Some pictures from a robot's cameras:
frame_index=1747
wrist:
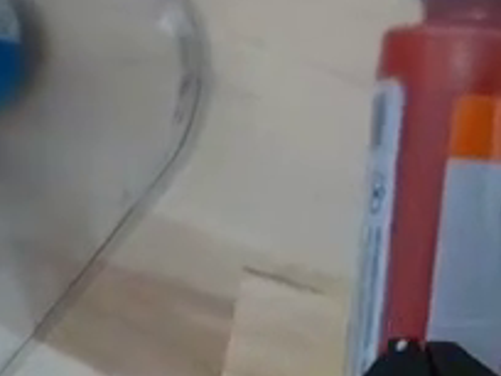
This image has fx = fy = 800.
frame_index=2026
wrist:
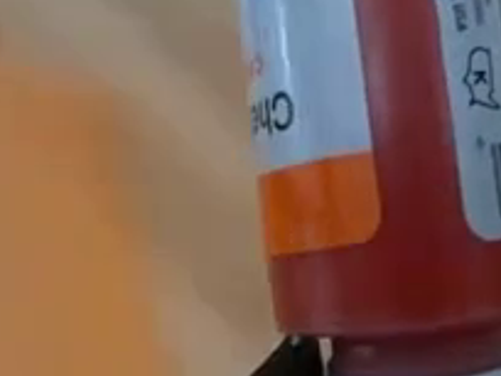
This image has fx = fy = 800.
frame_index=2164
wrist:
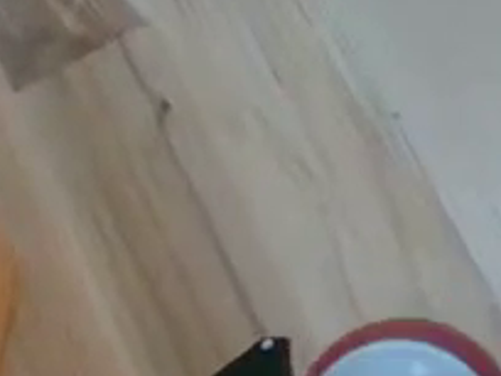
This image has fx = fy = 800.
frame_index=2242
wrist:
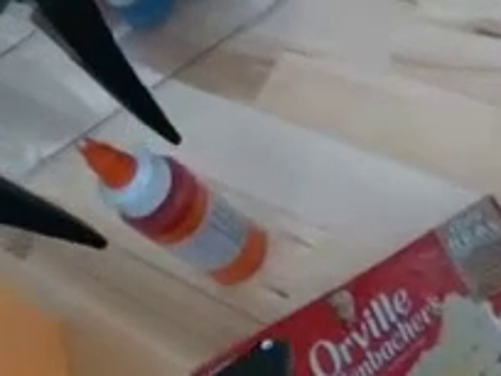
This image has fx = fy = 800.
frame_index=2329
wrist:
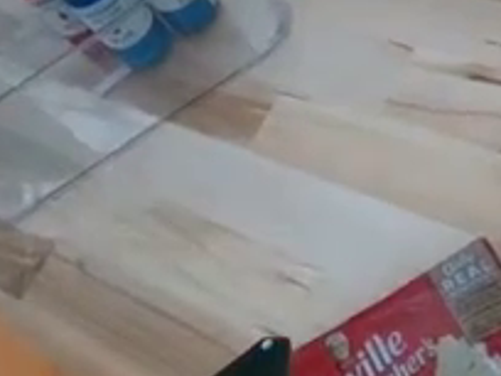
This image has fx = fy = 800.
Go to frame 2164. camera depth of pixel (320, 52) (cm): 21.6
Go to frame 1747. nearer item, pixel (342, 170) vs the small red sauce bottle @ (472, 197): small red sauce bottle @ (472, 197)
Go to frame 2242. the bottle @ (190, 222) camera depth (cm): 35.0
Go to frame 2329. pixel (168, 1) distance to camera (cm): 48.3
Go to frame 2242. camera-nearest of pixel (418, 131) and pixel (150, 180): pixel (150, 180)
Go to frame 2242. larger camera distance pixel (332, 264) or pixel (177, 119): pixel (177, 119)
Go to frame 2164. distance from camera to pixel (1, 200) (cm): 22.7
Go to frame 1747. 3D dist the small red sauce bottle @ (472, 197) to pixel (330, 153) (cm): 5.5
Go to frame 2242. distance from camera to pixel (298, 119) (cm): 42.9
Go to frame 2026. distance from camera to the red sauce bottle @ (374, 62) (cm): 8.7
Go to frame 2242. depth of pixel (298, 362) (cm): 35.4
